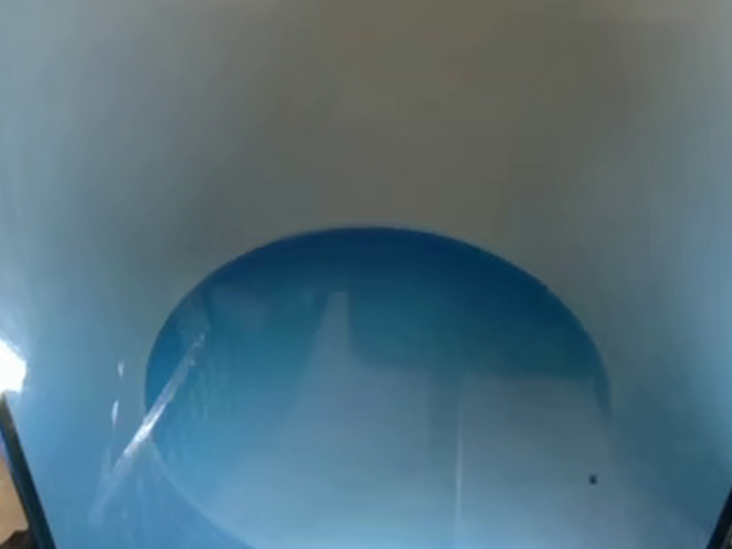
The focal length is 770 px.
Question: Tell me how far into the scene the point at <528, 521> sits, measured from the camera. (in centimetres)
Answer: From where the picture was taken, the point at <528, 521> is about 7.9 cm away.

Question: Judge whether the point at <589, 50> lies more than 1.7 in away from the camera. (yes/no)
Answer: yes

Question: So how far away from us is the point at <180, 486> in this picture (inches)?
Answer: The depth of the point at <180, 486> is 3.1 in.

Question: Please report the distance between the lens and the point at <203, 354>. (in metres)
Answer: The point at <203, 354> is at a depth of 0.070 m.

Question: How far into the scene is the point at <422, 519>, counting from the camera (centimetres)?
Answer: Looking through the camera, the point at <422, 519> is about 7.9 cm away.

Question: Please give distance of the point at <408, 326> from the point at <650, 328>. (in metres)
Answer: In the real scene, the point at <408, 326> and the point at <650, 328> are separated by 0.021 m, point to point.

